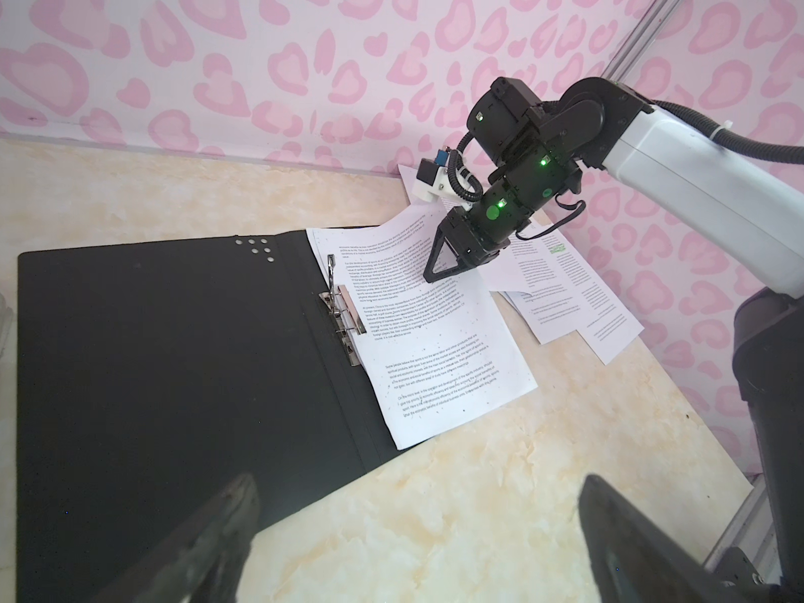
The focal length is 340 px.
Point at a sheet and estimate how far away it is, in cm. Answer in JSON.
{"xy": [445, 367], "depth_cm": 44.4}
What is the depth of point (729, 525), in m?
0.495
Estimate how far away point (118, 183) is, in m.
0.406
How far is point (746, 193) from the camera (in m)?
0.257
